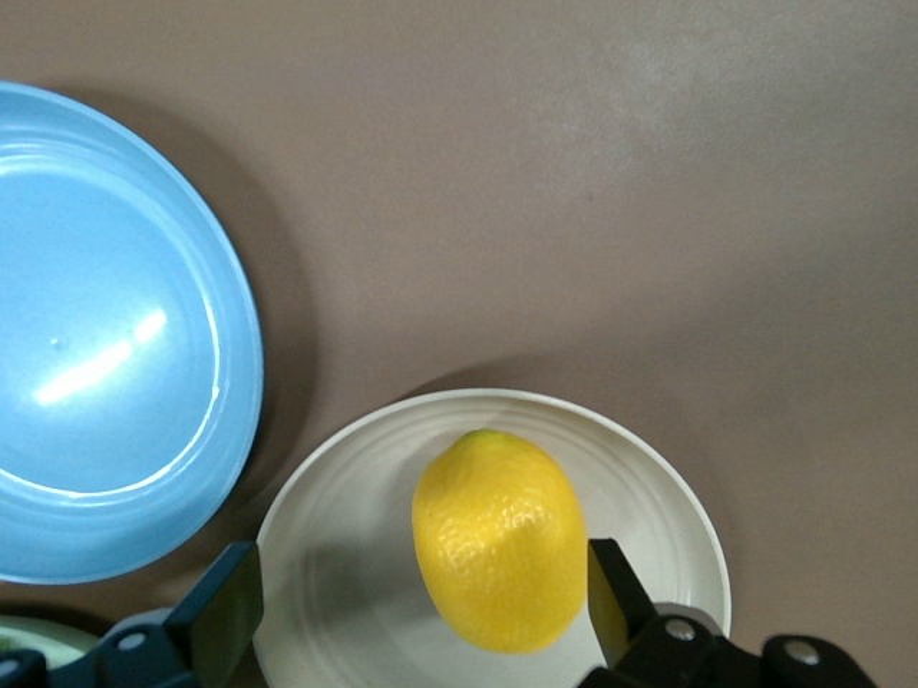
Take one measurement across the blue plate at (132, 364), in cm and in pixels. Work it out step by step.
True size ≈ 17.4 cm
Opposite edges: (131, 134), (131, 569)
Size in the image = 569 - 134 = 435 px
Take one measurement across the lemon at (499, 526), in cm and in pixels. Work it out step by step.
True size ≈ 7.8 cm
Opposite edges: (499, 432), (499, 651)
Size in the image = 651 - 432 = 219 px
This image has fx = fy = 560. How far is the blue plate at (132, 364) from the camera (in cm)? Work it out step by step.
Depth = focal length × true size / size in the image = 560 × 17.4 / 435 = 22.4 cm
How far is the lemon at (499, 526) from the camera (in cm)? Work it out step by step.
Depth = focal length × true size / size in the image = 560 × 7.8 / 219 = 19.9 cm
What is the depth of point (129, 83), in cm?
21.8
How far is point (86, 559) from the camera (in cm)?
23.6
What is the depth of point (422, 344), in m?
0.23
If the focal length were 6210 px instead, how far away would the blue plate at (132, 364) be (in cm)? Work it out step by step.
Depth = focal length × true size / size in the image = 6210 × 17.4 / 435 = 248.4 cm
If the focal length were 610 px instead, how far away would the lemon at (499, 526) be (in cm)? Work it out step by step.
Depth = focal length × true size / size in the image = 610 × 7.8 / 219 = 21.7 cm
